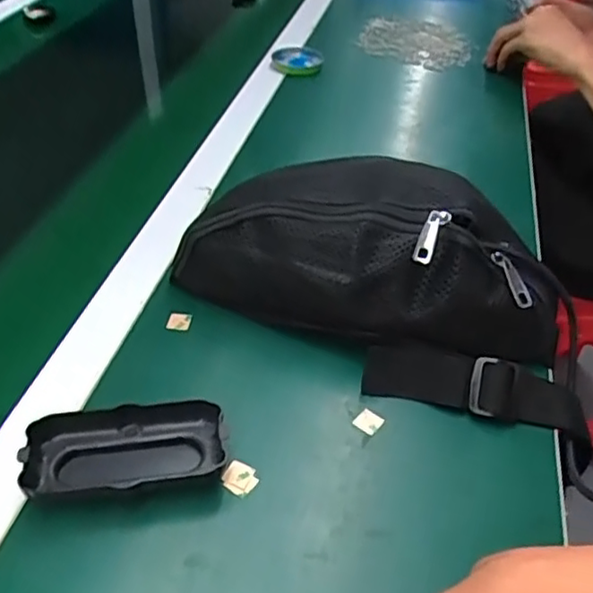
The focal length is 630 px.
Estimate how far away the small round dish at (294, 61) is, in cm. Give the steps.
Edges: (271, 61), (323, 61)
True size ≈ 6.9 cm
Apparent size = 323 − 271 = 52 px
Distance from the camera = focal length × true size / apparent size = 630 × 6.9 / 52 = 83.6 cm
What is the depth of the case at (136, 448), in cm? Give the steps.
Edges: (19, 461), (225, 436)
True size ≈ 12.2 cm
Apparent size = √((225 − 19)² + (461 − 436)²) = 208 px
Distance from the camera = focal length × true size / apparent size = 630 × 12.2 / 208 = 37.0 cm
